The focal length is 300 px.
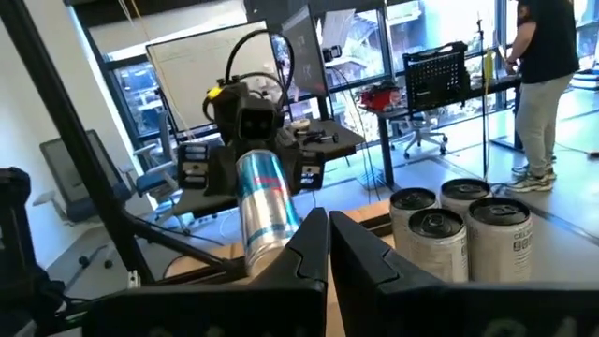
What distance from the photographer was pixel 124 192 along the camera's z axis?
2887 mm

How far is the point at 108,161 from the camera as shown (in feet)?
9.563

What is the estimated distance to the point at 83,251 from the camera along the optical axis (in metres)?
3.050

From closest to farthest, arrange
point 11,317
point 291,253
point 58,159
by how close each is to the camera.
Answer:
point 291,253, point 11,317, point 58,159

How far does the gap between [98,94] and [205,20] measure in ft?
4.398

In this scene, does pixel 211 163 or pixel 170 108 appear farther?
pixel 170 108

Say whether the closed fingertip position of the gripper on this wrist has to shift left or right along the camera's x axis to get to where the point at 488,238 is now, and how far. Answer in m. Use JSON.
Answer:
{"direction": "right", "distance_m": 0.168}

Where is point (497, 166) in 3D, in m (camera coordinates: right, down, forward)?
(1.797, -0.022, 2.822)

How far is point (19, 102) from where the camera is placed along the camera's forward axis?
2774 millimetres

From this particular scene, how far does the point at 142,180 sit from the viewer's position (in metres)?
2.900

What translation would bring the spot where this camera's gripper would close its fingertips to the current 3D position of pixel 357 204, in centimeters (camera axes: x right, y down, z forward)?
(45.4, 30.5, 262.8)

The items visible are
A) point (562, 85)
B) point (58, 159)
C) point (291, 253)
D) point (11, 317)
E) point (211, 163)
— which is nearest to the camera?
point (291, 253)

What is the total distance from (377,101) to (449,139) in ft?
4.553

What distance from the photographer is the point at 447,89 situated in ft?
7.445

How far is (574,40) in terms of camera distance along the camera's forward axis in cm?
196.7

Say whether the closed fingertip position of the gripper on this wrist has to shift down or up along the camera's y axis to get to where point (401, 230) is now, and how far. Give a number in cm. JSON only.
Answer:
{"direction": "down", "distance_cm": 5.6}

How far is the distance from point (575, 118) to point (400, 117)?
2472 mm

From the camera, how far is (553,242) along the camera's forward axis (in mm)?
1803

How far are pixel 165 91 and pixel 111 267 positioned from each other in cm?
173.8

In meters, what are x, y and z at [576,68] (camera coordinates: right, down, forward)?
(1.808, -0.667, 2.011)

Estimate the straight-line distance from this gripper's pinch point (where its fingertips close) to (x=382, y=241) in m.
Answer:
0.032

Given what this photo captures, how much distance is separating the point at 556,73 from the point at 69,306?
2.787 metres

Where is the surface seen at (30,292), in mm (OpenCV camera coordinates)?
(-637, 287, 697)

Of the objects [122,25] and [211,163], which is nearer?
[211,163]

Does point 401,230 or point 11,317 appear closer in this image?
point 401,230

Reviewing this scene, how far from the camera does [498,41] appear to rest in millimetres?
3615

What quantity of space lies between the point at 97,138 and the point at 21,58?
2.791m
